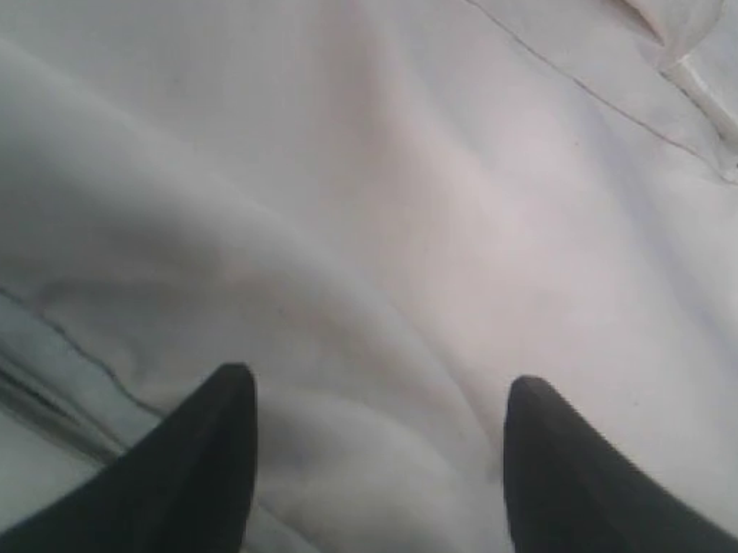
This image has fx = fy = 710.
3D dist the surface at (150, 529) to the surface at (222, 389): 3 centimeters
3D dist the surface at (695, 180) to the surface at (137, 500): 23 centimeters
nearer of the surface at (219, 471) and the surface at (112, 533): the surface at (112, 533)
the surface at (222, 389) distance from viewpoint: 11 centimeters
